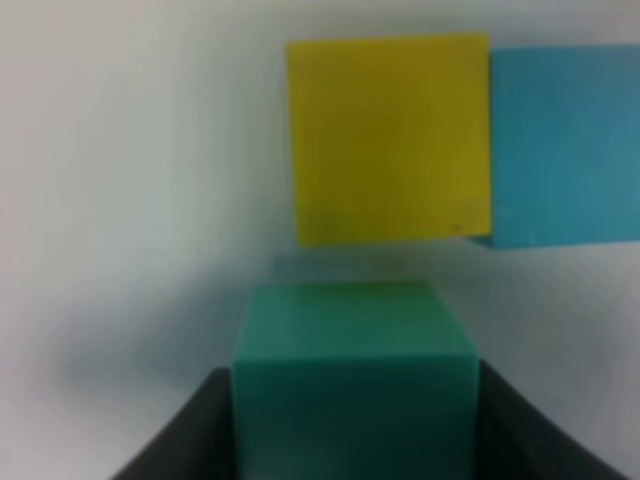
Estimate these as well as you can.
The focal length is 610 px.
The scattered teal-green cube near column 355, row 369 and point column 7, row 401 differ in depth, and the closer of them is the scattered teal-green cube near column 355, row 369.
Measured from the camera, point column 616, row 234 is 12.5 cm away.
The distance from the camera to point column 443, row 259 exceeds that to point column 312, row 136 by 4.8 cm.
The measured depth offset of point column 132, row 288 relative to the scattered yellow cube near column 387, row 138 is 4.3 cm.
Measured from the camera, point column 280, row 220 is 16.2 cm away.
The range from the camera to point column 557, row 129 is 12.2 cm.
